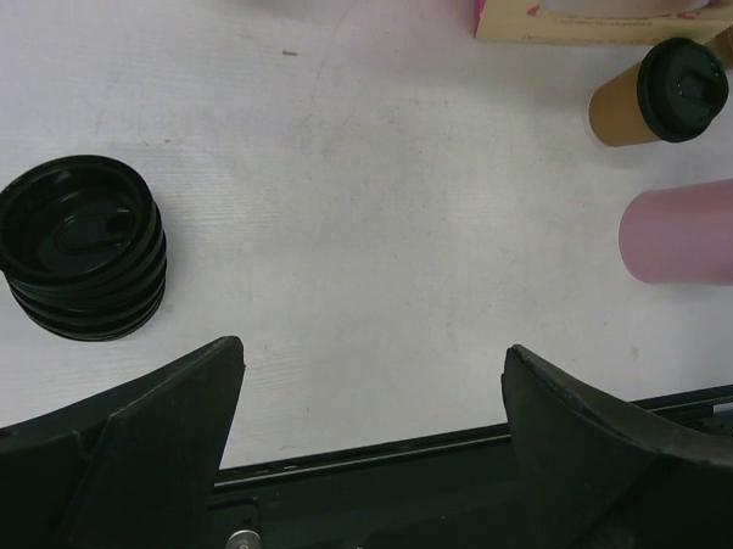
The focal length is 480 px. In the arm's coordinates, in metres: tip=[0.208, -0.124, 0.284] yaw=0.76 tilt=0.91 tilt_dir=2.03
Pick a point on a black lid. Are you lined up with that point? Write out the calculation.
Black lid: pixel (683, 80)
Going straight down, the gripper lands at: (270, 304)
Gap right in the picture ≈ 0.337 m
Gap up in the picture ≈ 0.196 m
Picture right, in the arm's axes = (cos(yaw), sin(yaw)) = (cos(0.76), sin(0.76)) = (0.725, 0.689)
Picture up, in the arm's axes = (-sin(yaw), cos(yaw)) = (-0.689, 0.725)
Move = gap right × picture right + gap up × picture up = 0.337 × (0.725, 0.689) + 0.196 × (-0.689, 0.725) = (0.109, 0.374) m
Goal = tip + move = (0.208, -0.124) + (0.109, 0.374) = (0.317, 0.250) m
Length of the move = √(0.109² + 0.374²) = 0.390 m
Lined up (within 0.02 m)? 0.390 ≥ 0.02, so no
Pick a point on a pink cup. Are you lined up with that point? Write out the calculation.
Pink cup: pixel (708, 233)
Going straight down, the gripper lands at: (270, 304)
Gap right in the picture ≈ 0.376 m
Gap up in the picture ≈ 0.066 m
Picture right, in the arm's axes = (cos(yaw), sin(yaw)) = (cos(0.76), sin(0.76)) = (0.725, 0.689)
Picture up, in the arm's axes = (-sin(yaw), cos(yaw)) = (-0.689, 0.725)
Move = gap right × picture right + gap up × picture up = 0.376 × (0.725, 0.689) + 0.066 × (-0.689, 0.725) = (0.227, 0.307) m
Goal = tip + move = (0.208, -0.124) + (0.227, 0.307) = (0.435, 0.183) m
Length of the move = √(0.227² + 0.307²) = 0.382 m
Lined up (within 0.02 m)? 0.382 ≥ 0.02, so no
